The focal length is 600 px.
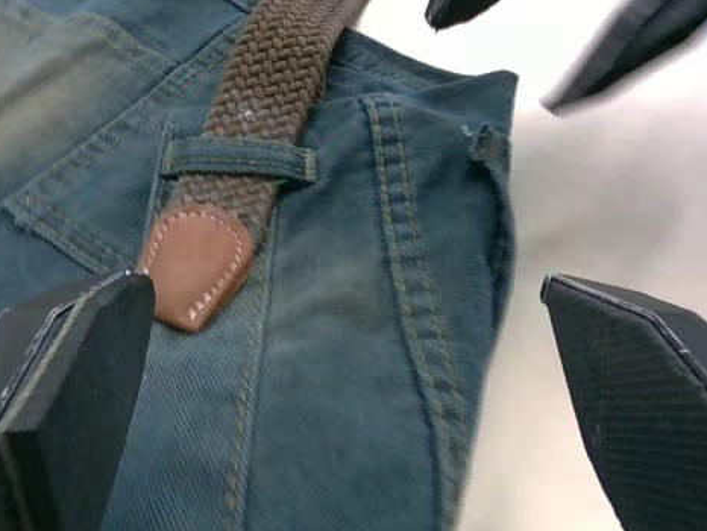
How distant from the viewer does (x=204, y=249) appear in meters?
0.179

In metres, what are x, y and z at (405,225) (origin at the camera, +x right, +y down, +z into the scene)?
(0.016, -0.013, 0.195)

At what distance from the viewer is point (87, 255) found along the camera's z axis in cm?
18.2

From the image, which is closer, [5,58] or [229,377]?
[229,377]

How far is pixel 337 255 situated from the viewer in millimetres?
190

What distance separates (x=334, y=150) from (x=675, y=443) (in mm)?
158

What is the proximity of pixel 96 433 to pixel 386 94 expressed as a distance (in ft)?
0.574

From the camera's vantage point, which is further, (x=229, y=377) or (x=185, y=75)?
(x=185, y=75)

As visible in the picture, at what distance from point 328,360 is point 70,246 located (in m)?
0.090

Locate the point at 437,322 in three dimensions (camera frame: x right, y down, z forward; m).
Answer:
(0.024, 0.017, 0.177)

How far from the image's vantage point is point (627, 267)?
0.235 meters

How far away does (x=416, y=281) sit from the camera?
0.604 feet

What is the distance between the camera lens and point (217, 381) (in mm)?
158

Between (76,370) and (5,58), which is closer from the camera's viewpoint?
(76,370)

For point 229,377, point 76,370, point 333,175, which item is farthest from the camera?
point 333,175

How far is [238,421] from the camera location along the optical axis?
0.500ft

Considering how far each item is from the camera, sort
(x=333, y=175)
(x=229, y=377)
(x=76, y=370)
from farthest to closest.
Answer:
1. (x=333, y=175)
2. (x=229, y=377)
3. (x=76, y=370)

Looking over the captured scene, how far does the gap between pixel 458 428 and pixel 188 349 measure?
76 mm

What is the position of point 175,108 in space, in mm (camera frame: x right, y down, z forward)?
(-66, -58, 218)

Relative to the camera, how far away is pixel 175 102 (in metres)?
0.221

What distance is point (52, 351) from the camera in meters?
0.066

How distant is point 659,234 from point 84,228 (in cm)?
21.8

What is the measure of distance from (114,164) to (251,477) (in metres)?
0.119
